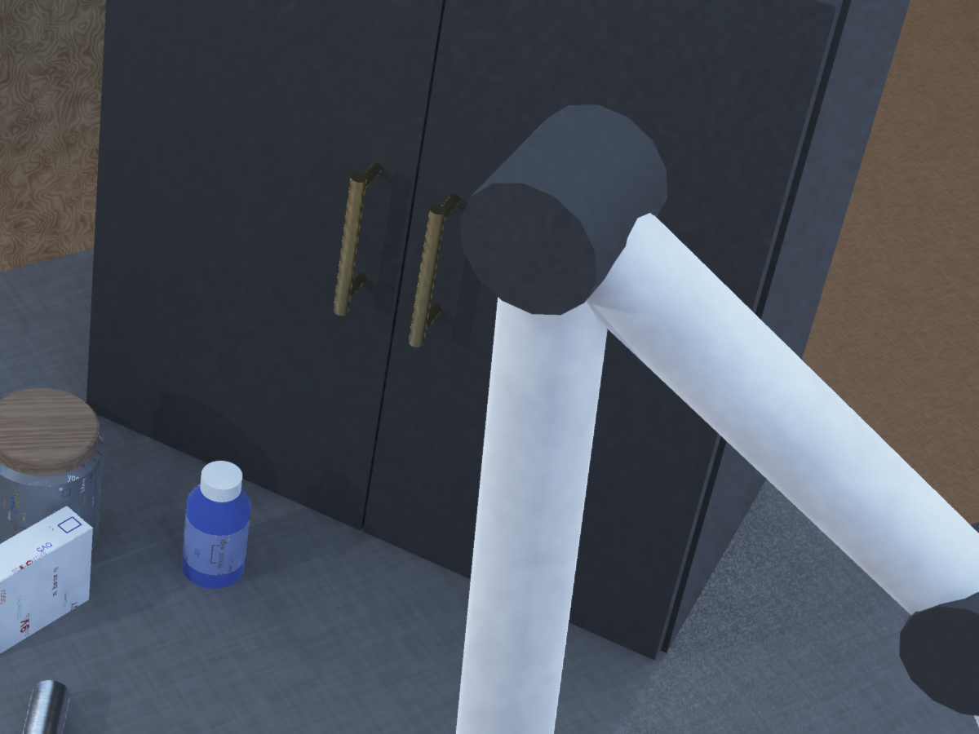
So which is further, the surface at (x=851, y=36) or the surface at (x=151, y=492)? surface at (x=151, y=492)
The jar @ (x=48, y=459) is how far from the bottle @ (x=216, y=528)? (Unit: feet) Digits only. 0.4
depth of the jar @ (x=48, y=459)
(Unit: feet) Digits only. 5.9
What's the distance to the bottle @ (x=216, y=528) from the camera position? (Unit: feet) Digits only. 6.0
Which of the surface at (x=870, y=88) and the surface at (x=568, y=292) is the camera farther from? surface at (x=870, y=88)
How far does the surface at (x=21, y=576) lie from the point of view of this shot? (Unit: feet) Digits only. 5.8
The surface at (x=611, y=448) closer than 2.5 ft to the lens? No.
